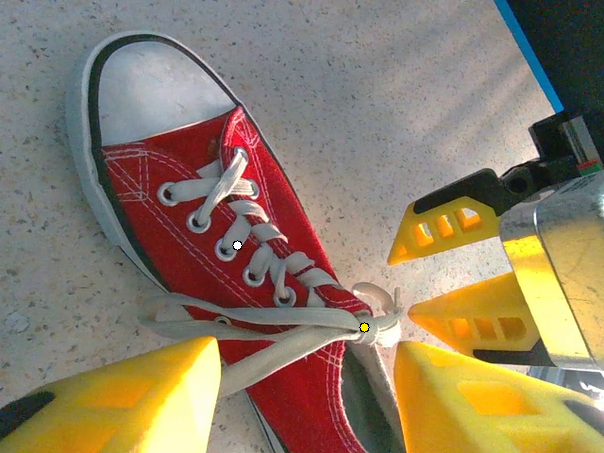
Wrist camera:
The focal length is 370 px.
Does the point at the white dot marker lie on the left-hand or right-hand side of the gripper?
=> Left.
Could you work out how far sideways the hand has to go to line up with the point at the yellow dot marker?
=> From here, 0.9 in right.
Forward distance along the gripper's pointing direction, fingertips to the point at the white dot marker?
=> 2.5 in forward.
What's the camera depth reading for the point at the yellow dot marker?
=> About 5.7 in from the camera.
